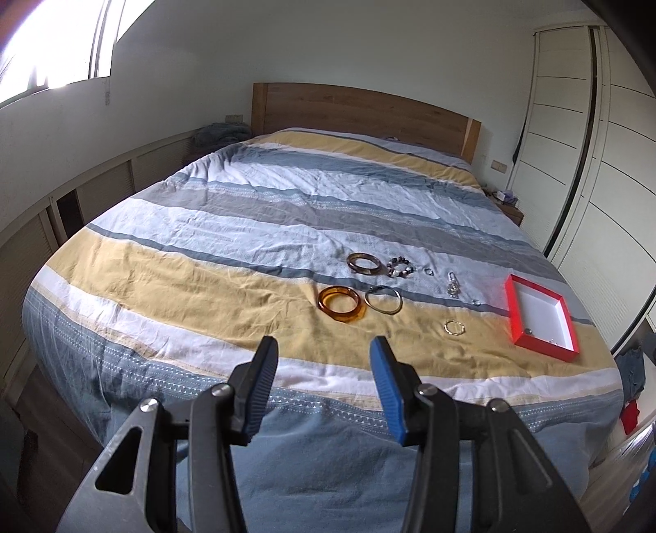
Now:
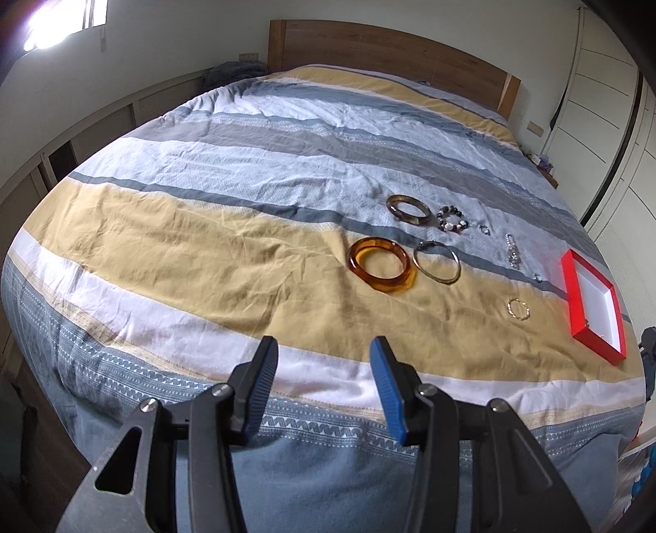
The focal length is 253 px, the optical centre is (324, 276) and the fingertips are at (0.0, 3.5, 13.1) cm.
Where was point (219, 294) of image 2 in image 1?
[232, 326]
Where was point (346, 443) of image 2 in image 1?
[315, 410]
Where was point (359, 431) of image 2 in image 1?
[324, 404]
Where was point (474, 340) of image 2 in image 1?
[410, 350]
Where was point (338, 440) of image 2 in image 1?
[310, 409]
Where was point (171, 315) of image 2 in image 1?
[200, 339]
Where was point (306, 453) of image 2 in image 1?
[290, 417]
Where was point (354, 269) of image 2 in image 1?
[321, 308]
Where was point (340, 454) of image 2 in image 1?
[312, 418]
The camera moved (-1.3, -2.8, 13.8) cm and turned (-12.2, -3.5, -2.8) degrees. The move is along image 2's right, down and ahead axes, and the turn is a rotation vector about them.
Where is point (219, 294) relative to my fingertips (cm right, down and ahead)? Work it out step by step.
Same point in image 1: (232, 326)
Lens distortion: too large to triangulate
Depth by eye: about 24.5 cm
Right of the camera: about -10.9 cm
Down from the camera: about 1.9 cm
Offset = (right, down, depth) - fingertips = (-10.9, 1.9, 24.5) - (0.0, 3.5, 13.1) = (-10.9, -1.6, 11.4) cm
Between the fingers? no
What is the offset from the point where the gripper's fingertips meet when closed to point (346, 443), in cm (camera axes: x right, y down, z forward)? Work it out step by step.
Same point in image 1: (315, 410)
Lens distortion: too large to triangulate
Depth by eye: about 15.2 cm
Right of the camera: about 1.6 cm
Down from the camera: about 12.0 cm
Offset = (right, down, depth) - fingertips = (1.6, 12.0, 15.2) - (0.0, 3.5, 13.1) = (1.6, 8.5, 2.1) cm
Between the fingers? no
